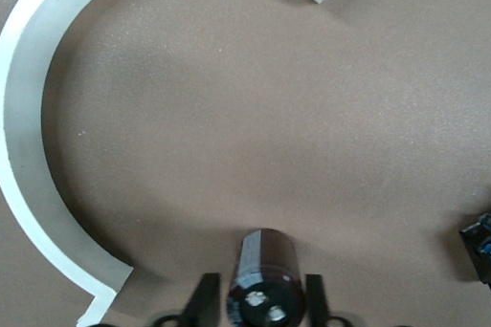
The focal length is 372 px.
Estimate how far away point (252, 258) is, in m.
0.149
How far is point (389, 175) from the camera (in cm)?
18.0
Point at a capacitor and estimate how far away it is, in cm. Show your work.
Position in the image: (262, 279)
Edge pixels: (231, 285), (302, 285)
Size in pixels = 302 - 231 = 71 px
Actual size ≈ 2.6 cm
Distance from the camera = focal length * actual size / size in pixels = 372 * 2.6 / 71 = 13.6 cm
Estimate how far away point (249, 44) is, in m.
0.164
